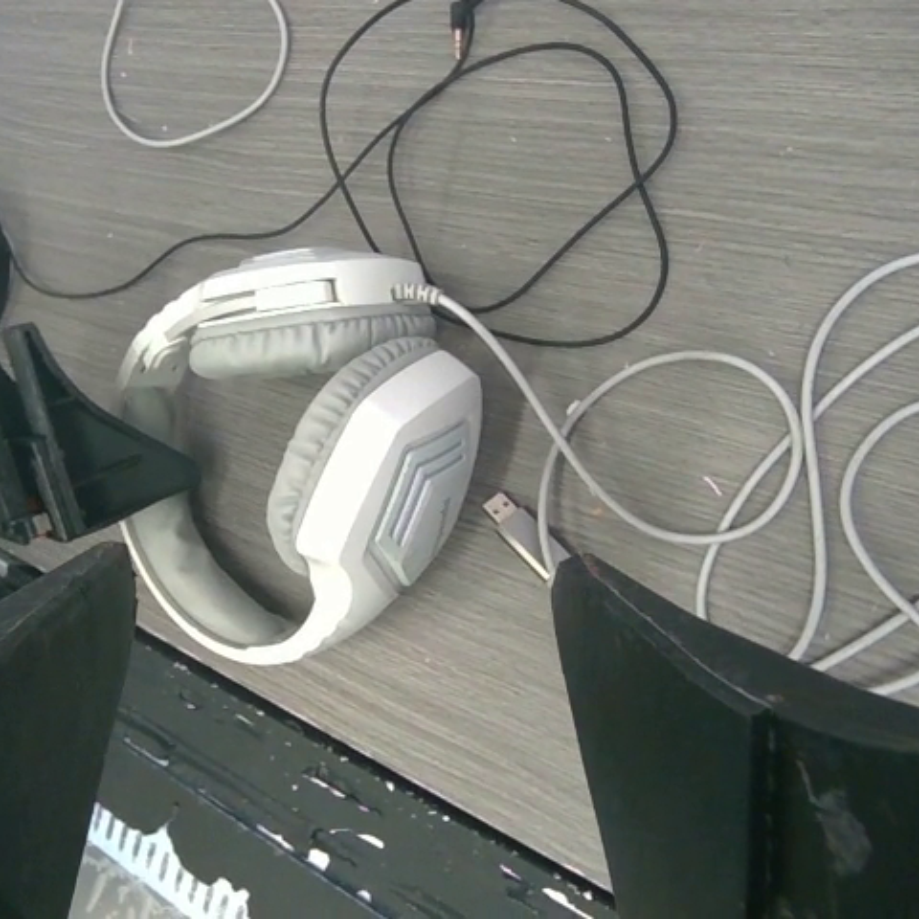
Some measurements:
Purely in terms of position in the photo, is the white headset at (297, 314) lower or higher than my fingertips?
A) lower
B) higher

B) higher

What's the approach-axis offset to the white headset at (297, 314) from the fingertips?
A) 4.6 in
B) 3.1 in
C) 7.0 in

C) 7.0 in

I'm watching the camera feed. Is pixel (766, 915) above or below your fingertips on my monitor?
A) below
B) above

A) below

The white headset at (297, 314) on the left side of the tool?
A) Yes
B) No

A) Yes

